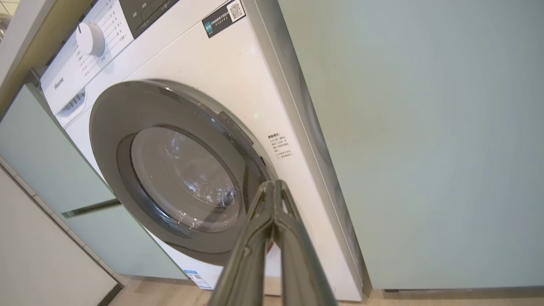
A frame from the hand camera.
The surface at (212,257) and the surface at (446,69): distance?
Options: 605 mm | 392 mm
605 mm
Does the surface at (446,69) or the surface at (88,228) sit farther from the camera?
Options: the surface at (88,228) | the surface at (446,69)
the surface at (88,228)
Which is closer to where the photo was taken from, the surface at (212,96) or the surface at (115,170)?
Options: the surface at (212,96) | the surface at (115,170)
the surface at (212,96)
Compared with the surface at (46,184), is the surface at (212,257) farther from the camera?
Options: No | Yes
No
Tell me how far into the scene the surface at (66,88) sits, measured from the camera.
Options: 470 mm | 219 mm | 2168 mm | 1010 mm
470 mm
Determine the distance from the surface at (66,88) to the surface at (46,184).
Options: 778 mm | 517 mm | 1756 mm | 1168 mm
517 mm
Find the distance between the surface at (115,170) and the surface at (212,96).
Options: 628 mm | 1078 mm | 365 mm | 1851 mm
365 mm
